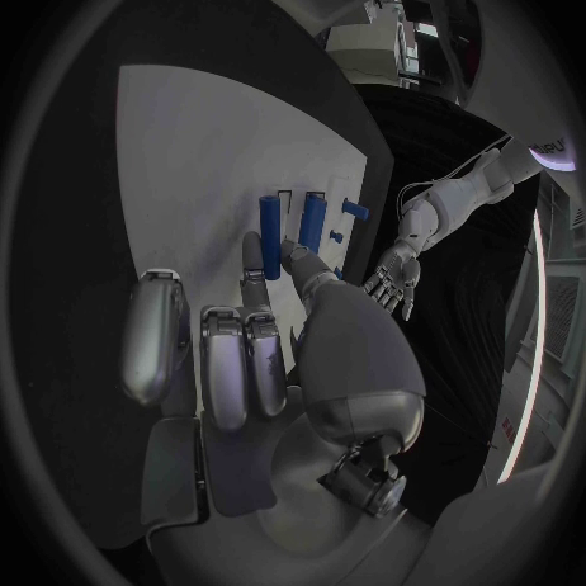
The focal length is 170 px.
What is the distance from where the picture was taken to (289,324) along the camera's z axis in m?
0.272

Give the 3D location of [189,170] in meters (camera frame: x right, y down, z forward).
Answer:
(-0.064, -0.061, 0.083)

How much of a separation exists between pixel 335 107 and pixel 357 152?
10.9 centimetres

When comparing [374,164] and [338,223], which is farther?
[374,164]

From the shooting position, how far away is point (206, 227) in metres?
0.108

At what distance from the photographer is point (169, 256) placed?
9.3cm

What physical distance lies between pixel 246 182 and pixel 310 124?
0.097m

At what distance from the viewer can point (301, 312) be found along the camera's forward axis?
0.296 m

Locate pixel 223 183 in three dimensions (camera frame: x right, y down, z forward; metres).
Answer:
(-0.049, -0.063, 0.105)

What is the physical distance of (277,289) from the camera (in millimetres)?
212

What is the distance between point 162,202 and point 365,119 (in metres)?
0.354

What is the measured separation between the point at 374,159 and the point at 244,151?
15.30 inches

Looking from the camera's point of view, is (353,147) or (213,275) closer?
(213,275)

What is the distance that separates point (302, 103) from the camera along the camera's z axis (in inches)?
5.11

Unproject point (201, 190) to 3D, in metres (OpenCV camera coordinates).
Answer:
(-0.060, -0.054, 0.095)

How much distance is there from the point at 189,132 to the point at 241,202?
0.193 feet

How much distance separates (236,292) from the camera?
15.9 cm

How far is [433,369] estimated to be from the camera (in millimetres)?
701

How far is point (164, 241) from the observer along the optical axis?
0.284ft

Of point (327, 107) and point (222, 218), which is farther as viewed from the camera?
point (327, 107)

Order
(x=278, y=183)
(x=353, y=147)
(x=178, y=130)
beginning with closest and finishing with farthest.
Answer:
(x=178, y=130), (x=278, y=183), (x=353, y=147)

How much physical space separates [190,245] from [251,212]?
0.056 m

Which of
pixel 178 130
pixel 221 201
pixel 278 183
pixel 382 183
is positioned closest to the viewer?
pixel 178 130
